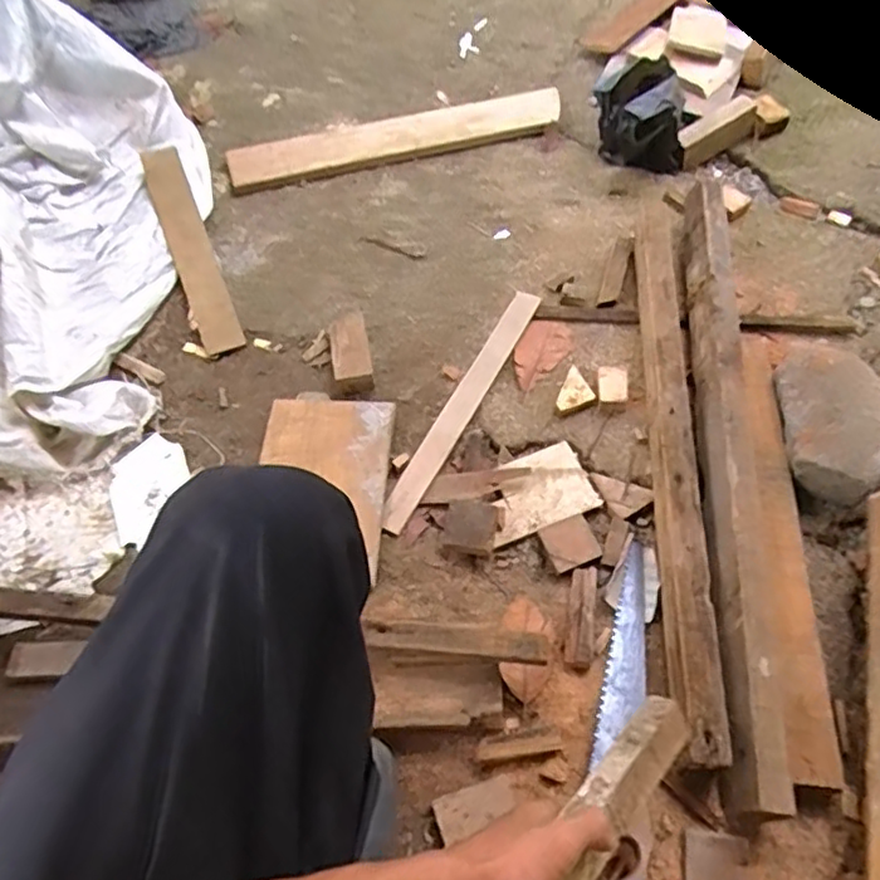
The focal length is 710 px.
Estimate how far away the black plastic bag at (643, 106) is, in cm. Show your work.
Endpoints: (661, 55), (661, 173)
Actual size ≈ 20.4 cm
Size in the image = 173 - 55 = 118 px
Depth = focal length × actual size / size in the image = 710 × 20.4 / 118 = 122.7 cm
